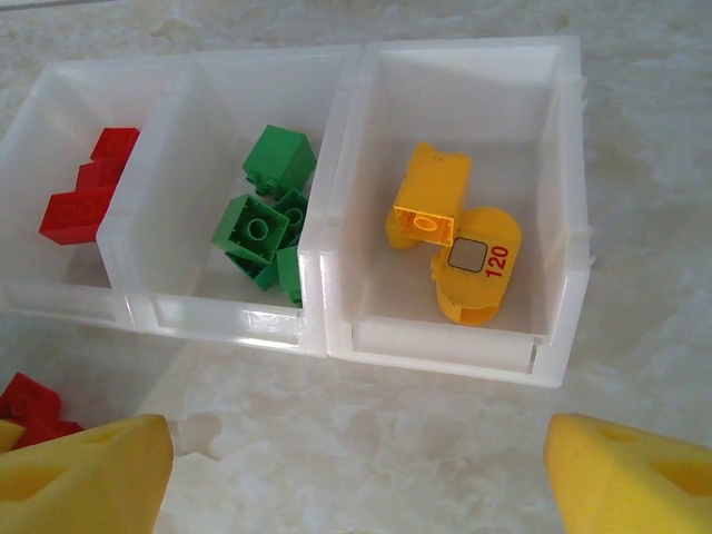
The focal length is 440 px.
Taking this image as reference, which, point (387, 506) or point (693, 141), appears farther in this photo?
point (693, 141)

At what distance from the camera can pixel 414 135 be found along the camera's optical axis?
12.06 inches

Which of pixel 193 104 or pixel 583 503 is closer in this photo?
pixel 583 503

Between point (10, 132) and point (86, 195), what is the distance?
0.07m

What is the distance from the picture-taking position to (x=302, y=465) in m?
0.25

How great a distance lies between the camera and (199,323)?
0.26m

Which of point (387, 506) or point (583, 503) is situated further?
point (387, 506)

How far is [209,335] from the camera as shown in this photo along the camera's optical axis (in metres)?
0.26

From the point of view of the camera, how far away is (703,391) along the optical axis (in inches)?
8.83

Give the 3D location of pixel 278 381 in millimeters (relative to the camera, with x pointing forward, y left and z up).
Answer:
(271, 48, -68)

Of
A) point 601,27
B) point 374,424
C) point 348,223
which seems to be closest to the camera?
point 348,223

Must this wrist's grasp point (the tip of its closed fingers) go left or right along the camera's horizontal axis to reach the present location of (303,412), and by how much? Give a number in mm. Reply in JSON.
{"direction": "left", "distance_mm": 32}

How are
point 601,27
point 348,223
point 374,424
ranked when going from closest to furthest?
point 348,223
point 374,424
point 601,27

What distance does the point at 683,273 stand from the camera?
249 millimetres

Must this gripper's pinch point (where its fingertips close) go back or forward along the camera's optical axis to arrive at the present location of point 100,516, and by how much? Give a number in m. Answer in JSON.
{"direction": "back", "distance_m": 0.024}

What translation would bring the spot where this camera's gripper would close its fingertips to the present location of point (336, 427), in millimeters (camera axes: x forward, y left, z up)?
(160, 12, -55)

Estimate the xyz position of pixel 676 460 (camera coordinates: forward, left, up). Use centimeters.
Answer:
(7.1, -5.2, -3.1)

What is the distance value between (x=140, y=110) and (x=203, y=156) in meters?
0.09

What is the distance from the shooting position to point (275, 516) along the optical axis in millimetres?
240

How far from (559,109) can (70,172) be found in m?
0.34

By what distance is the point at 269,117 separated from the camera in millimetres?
321

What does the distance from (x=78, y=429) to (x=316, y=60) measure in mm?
279

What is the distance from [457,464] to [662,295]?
0.494 feet

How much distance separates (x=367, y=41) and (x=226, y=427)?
327 mm

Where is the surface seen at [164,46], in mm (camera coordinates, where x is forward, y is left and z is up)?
(432, 192, 225)

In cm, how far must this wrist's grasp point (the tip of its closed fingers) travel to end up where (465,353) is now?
13.6

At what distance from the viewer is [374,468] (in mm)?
240
